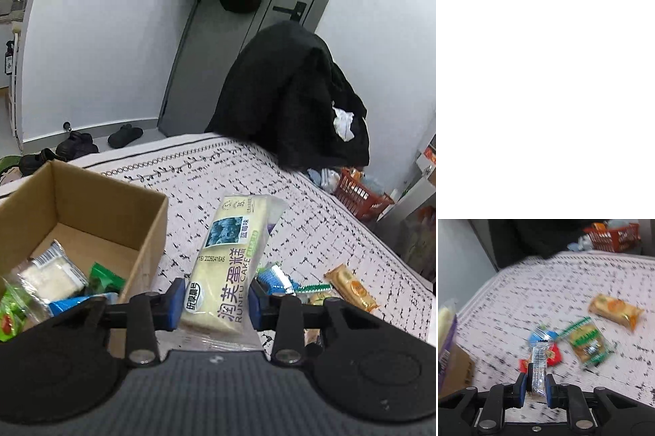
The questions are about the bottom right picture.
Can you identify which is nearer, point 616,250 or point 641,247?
point 616,250

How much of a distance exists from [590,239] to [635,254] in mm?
158

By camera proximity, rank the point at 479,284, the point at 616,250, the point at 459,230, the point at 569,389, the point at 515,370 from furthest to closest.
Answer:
the point at 479,284 → the point at 459,230 → the point at 616,250 → the point at 515,370 → the point at 569,389

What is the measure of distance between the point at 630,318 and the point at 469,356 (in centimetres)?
28.8

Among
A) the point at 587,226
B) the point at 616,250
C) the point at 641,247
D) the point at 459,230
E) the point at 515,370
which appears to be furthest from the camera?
the point at 459,230

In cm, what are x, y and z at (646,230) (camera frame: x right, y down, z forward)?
(31.4, -30.4, 37.1)

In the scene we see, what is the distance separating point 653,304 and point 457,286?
143.7cm

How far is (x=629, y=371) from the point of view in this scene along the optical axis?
188 millimetres

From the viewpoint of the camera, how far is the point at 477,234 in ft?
4.128

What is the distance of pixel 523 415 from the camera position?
198 mm

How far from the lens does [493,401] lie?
0.235 ft

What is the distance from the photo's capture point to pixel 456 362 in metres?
0.242

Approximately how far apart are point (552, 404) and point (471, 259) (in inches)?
60.89

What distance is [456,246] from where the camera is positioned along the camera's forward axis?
114.7 cm

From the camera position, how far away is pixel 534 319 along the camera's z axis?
33.0 centimetres

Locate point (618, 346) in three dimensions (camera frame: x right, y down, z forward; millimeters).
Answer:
(104, 26, 220)

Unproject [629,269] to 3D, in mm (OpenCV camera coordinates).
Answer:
(195, -138, 334)

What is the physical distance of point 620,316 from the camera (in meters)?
0.231

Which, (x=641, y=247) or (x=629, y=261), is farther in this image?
(x=641, y=247)

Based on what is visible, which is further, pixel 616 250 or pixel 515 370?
pixel 616 250

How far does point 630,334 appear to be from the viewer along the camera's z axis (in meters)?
0.225

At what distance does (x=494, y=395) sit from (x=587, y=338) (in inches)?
6.87

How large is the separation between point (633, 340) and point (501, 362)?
0.225 meters
